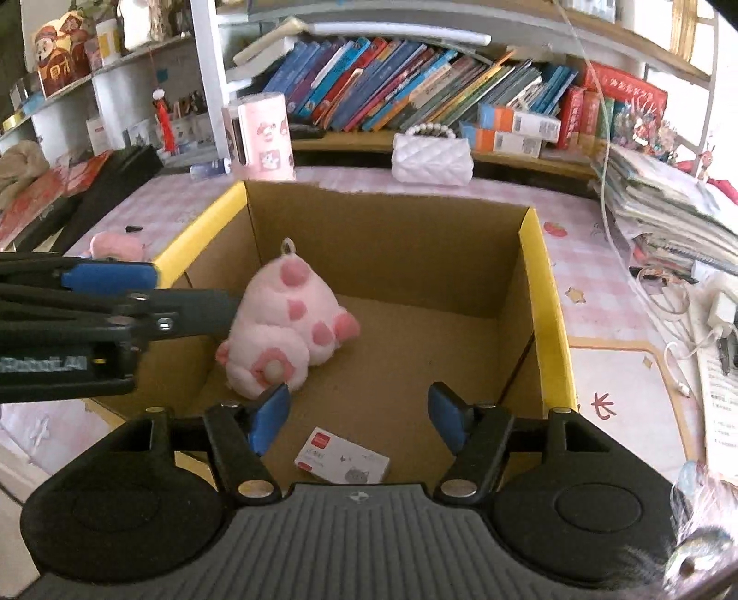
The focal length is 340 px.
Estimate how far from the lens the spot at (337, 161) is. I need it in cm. About 59.5cm from the camera.
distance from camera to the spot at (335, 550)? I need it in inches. The spot at (335, 550) sits about 1.7in away.
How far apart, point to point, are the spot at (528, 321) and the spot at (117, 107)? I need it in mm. Estimated: 1018mm.
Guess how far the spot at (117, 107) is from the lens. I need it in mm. Somewhere near 640mm.
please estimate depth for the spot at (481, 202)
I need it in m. 0.227m from the camera.
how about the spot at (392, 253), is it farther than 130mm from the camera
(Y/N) Y
